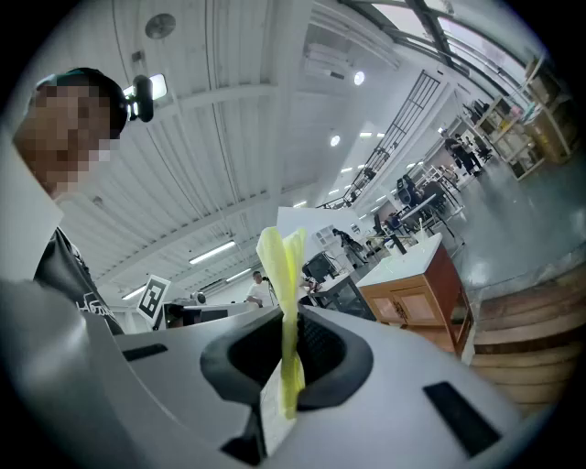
What's the 3D distance the point at (235, 150) to the point at (239, 285)? [m] Round it.
4.3 metres.

What's the 3D distance the point at (316, 294) to the point at (409, 260)? [m] Round it.
1.5 metres.

What's the 3D distance the point at (194, 248) to the point at (267, 125)? [m] Round it.
3.2 metres.

closer to camera: the point at (235, 150) or the point at (409, 260)?
The point at (409, 260).

Tell me the distance from the viewpoint to the point at (194, 248). [m] Round it.
3.1 metres.

Which has more distance from the camera: the point at (237, 175) or the point at (239, 285)?
The point at (239, 285).

Depth of the point at (267, 125) from the viewer? [m] Round it.
1.6 metres.

